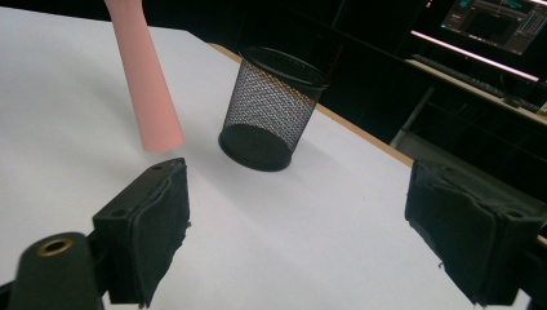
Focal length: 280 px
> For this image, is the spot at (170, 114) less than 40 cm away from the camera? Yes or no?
yes
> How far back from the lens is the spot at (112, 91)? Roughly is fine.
approximately 31 cm
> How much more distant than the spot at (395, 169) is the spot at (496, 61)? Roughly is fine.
approximately 90 cm
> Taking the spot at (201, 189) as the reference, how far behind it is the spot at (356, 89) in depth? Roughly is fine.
approximately 150 cm
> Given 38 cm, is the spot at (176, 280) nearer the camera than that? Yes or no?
yes
